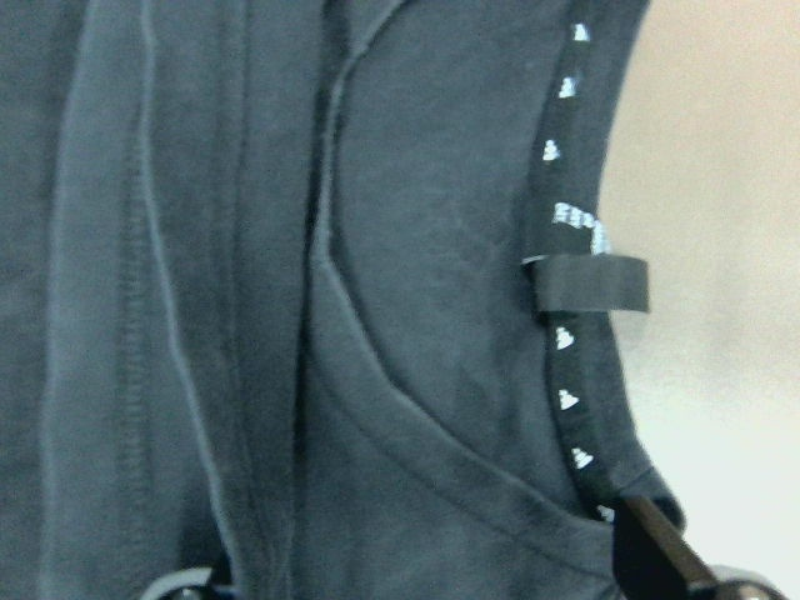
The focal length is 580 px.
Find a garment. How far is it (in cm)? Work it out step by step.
Pixel: (298, 386)
Opposite edges: (48, 300), (531, 300)
Apparent size = 531 - 48 = 483 px
Physical size ≈ 13.9 cm
Depth = focal length × physical size / apparent size = 580 × 13.9 / 483 = 16.7 cm
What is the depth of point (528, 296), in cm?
18.3
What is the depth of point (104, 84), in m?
0.167
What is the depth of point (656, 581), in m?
0.114
